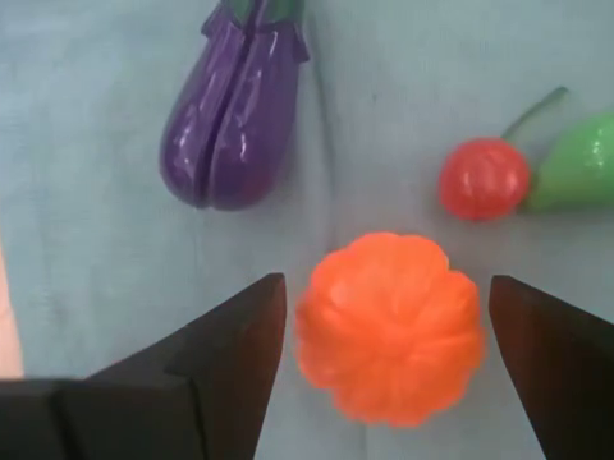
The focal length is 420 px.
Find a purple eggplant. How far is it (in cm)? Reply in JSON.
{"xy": [232, 109], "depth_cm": 10.2}
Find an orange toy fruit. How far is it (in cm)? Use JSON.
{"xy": [388, 325], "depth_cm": 9.7}
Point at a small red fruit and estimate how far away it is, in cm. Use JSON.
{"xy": [485, 179], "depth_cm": 11.1}
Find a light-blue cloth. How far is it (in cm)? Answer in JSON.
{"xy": [76, 230], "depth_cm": 13.4}
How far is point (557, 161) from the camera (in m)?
0.115
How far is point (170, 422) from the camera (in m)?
0.051
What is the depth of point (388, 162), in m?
0.131
